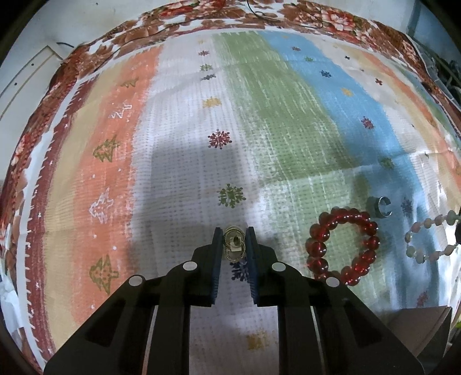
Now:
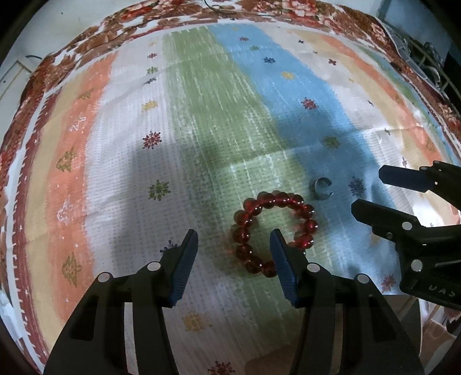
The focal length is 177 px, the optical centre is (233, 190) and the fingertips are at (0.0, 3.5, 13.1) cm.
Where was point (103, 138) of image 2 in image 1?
[156, 129]
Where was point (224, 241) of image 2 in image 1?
[300, 255]
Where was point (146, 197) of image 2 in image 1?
[215, 202]
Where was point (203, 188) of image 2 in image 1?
[281, 198]
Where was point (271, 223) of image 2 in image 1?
[341, 238]
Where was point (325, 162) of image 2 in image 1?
[384, 182]
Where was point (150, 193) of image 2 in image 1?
[221, 198]
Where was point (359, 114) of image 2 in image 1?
[406, 137]
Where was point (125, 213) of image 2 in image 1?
[186, 218]
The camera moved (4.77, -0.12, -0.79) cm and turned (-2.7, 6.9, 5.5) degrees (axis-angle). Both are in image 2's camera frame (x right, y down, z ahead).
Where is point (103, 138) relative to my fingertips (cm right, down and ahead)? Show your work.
Same point in image 1: (156, 129)
Lens distortion: too large to triangulate
Estimated depth ≈ 16.6 cm
Right of the camera ≈ -15.9 cm
Down from the camera ≈ -6.4 cm
From the fingertips = (right, down, depth) − fingertips = (-15.9, -6.4, 16.6) − (0.0, 3.5, 13.1) = (-15.9, -9.9, 3.5) cm
Would closing now pinch that exact spot? no
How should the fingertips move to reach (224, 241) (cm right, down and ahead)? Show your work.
Same point in image 1: (300, 255)
Lens distortion: too large to triangulate
Estimated depth ≈ 13.7 cm
Right of the camera ≈ -0.7 cm
Down from the camera ≈ 4.1 cm
From the fingertips = (right, down, depth) − fingertips = (-0.7, 4.1, 13.7) − (0.0, 3.5, 13.1) = (-0.7, 0.6, 0.6) cm
Would closing now pinch that exact spot? yes
